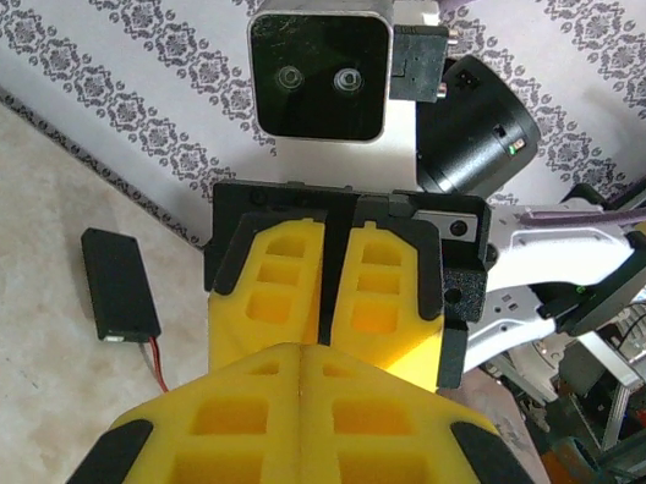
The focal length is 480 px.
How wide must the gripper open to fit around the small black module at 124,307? about 0.067 m
